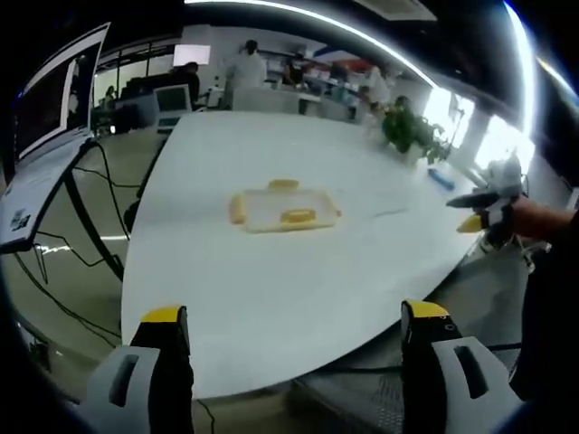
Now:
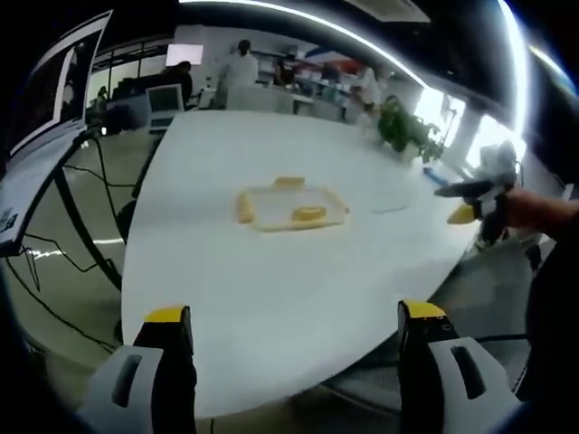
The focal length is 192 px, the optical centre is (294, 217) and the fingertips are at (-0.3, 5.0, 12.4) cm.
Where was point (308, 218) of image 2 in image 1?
[297, 220]
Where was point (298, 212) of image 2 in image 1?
[287, 215]
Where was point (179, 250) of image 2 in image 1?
[176, 248]
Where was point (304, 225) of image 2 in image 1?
[293, 227]
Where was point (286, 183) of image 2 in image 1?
[281, 186]
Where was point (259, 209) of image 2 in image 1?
[251, 211]
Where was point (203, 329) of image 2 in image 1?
[199, 329]
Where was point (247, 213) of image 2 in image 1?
[239, 215]
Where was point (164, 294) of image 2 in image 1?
[163, 291]
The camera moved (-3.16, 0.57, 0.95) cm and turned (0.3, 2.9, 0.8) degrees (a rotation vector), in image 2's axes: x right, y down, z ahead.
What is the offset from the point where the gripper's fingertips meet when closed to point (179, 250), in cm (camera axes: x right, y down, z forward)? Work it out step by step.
Same point in image 1: (176, 248)
Lens distortion: too large to triangulate
Depth ≈ 22.4 cm
Right of the camera ≈ -15.6 cm
Down from the camera ≈ 4.4 cm
Offset = (right, down, depth) − fingertips = (-15.6, 4.4, 22.4) − (-0.3, 5.0, 12.4) = (-15.3, -0.6, 10.0) cm
If I closed now, would that point be between the fingertips? no
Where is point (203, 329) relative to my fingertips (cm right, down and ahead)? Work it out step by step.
Same point in image 1: (199, 329)
Lens distortion: too large to triangulate
Depth ≈ 15.8 cm
Right of the camera ≈ -9.6 cm
Down from the camera ≈ 11.7 cm
Offset = (right, down, depth) − fingertips = (-9.6, 11.7, 15.8) − (-0.3, 5.0, 12.4) = (-9.3, 6.7, 3.4) cm
If I closed now, would that point be between the fingertips? no
